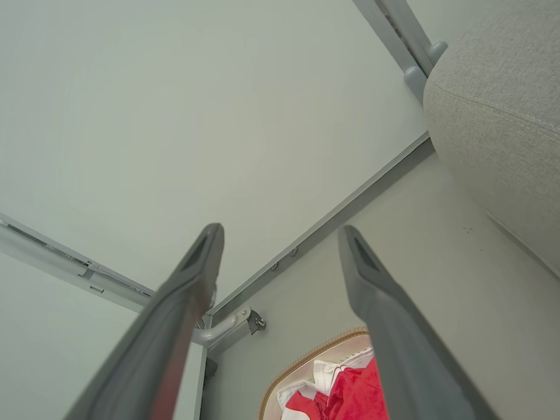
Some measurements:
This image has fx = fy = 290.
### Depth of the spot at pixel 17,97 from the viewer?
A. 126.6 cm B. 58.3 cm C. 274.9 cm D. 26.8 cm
B. 58.3 cm

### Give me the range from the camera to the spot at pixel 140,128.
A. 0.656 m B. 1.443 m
A. 0.656 m

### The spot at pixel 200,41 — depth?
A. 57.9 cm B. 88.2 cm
A. 57.9 cm

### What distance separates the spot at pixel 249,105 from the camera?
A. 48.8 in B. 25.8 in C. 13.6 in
B. 25.8 in

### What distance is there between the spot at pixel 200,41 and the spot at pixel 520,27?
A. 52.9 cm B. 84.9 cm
A. 52.9 cm

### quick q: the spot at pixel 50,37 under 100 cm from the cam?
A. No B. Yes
B. Yes

